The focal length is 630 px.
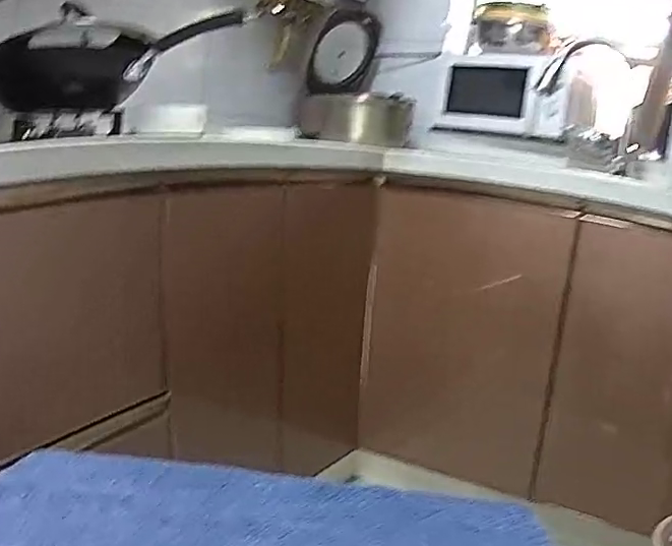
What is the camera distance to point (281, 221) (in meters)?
1.141

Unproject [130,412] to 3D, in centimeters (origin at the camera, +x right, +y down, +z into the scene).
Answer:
(-31.6, 18.7, 90.0)

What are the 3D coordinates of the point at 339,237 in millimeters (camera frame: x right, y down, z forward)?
(4, -74, 1305)

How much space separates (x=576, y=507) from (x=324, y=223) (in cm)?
80.7

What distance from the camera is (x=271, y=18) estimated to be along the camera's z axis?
5.875 feet

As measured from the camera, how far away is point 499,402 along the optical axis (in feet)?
4.203

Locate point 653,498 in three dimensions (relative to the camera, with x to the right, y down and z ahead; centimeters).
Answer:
(64.9, 45.1, 110.7)

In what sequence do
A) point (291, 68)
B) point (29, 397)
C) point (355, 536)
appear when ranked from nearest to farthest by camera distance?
point (355, 536) < point (29, 397) < point (291, 68)

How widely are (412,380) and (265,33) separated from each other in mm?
1129

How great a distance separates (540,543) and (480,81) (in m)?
1.553

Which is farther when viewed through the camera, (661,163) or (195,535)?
(661,163)

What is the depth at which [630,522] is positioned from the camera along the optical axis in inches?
44.76

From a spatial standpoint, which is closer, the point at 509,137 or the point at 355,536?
the point at 355,536

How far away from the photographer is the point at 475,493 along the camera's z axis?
134.1 cm

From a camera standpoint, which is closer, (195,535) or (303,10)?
(195,535)

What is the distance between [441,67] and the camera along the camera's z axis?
73.67 inches

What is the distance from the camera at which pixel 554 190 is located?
46.35 inches

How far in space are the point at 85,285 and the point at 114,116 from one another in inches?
16.29

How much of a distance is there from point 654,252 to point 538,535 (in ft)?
2.479

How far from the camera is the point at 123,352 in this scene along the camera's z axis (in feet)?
2.902

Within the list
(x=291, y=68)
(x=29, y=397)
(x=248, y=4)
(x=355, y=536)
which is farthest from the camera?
(x=291, y=68)

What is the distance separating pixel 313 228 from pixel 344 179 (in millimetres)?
132

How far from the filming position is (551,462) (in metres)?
1.229
